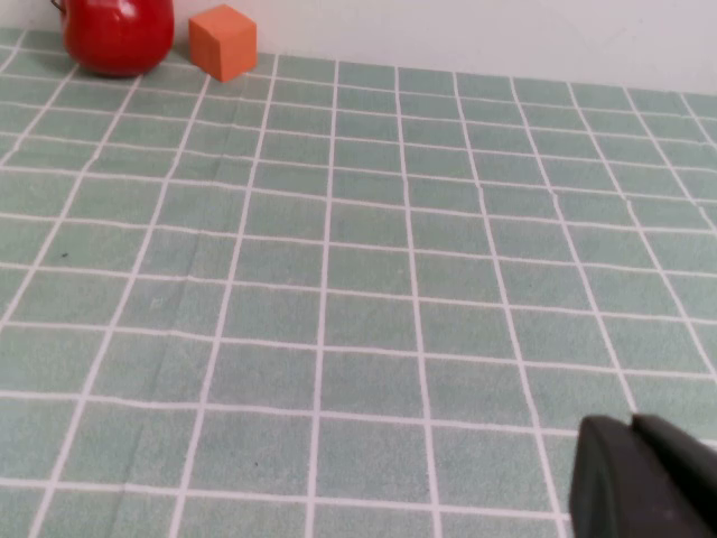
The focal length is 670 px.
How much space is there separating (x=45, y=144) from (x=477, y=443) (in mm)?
315

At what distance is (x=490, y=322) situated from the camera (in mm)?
355

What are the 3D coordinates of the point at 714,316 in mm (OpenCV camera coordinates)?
(203, 22, 381)

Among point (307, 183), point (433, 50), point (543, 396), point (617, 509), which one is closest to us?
point (617, 509)

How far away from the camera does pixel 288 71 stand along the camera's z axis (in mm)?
539

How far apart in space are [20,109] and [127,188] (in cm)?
11.6

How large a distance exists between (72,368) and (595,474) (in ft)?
0.83

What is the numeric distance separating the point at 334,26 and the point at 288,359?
1.088ft

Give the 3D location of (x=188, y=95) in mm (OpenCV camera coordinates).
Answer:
(-116, -131, 491)

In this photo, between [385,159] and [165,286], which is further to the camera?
[385,159]

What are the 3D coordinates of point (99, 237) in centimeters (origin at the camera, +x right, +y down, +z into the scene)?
(-13.4, -2.1, 36.3)

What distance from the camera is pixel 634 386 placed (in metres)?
0.34

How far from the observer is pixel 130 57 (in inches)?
18.61

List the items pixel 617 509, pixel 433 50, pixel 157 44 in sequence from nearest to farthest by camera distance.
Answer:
pixel 617 509
pixel 157 44
pixel 433 50

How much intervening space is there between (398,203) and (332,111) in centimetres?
11.6

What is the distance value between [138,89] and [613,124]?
14.31 inches

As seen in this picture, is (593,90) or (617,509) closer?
(617,509)

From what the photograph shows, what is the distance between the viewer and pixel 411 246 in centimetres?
39.5

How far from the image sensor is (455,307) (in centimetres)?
36.0

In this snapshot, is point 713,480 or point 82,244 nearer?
point 713,480

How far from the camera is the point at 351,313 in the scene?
13.63 inches

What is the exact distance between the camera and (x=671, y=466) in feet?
0.30

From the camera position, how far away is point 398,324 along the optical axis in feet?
1.13
